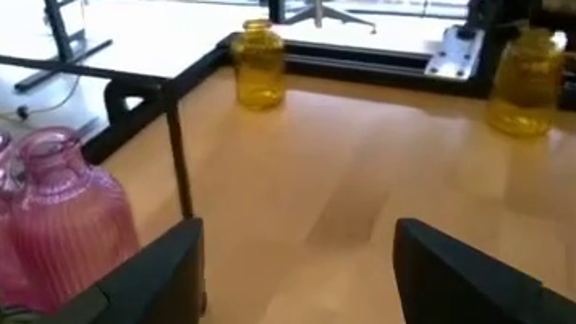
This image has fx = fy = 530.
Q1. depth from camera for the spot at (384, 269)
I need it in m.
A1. 0.405m from the camera.

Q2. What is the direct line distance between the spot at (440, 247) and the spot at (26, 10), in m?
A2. Estimated: 4.149m.

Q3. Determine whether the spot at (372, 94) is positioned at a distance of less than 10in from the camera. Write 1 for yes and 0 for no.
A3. 0

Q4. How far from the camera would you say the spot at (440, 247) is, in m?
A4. Close to 0.092m.

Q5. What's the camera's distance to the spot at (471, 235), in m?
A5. Maybe 0.434m.

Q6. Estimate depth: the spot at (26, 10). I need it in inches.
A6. Approximately 142.0in.

